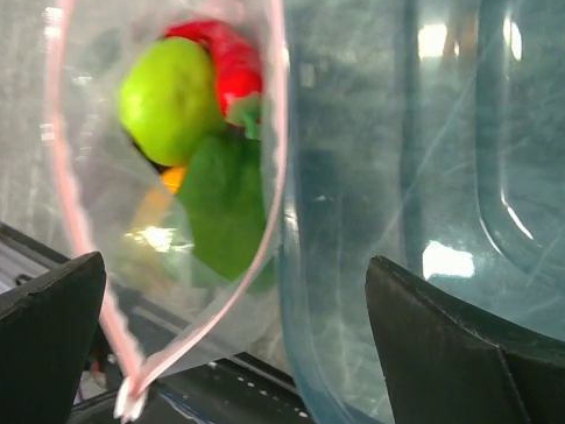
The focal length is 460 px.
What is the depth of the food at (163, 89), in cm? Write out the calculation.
Actual span: about 5.9 cm
Edges: (138, 62), (204, 135)
Apparent span = sqrt((204 - 138)^2 + (135 - 62)^2) = 98 px
Depth = focal length * actual span / apparent span = 460 * 5.9 / 98 = 27.7 cm
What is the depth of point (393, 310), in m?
0.12
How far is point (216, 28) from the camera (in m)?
0.29
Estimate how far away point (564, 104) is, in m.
0.21
